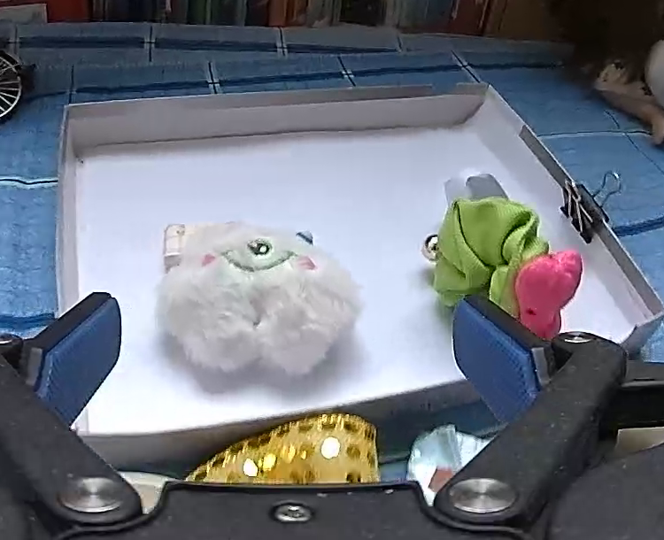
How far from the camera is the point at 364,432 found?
25.6 cm

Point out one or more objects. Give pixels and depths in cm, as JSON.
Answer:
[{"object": "fluffy white plush", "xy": [254, 305], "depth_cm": 30.0}, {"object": "binder clip", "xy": [589, 199], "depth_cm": 38.3}, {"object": "shallow white box", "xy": [270, 120], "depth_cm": 42.8}, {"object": "green scrunchie", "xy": [486, 246], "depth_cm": 31.4}]

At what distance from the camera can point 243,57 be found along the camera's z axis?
507 millimetres

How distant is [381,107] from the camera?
450mm

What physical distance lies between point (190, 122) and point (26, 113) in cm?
12.6

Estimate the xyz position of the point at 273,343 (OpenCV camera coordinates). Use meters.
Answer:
(-0.026, 0.034, 0.298)

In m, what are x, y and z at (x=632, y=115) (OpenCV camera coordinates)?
(0.272, -0.128, 0.541)

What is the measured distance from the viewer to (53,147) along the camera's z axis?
0.40 m

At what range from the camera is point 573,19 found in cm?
53.8

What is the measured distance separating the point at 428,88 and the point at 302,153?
105 mm

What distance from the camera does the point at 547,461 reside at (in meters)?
0.07

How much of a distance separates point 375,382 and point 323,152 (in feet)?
0.58

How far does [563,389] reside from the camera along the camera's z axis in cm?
8.9

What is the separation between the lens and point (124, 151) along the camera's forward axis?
1.313ft

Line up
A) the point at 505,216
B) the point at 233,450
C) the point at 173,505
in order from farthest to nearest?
1. the point at 505,216
2. the point at 233,450
3. the point at 173,505

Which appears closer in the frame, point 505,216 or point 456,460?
point 456,460

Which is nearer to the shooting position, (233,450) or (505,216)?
(233,450)

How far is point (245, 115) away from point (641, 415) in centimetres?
36.2
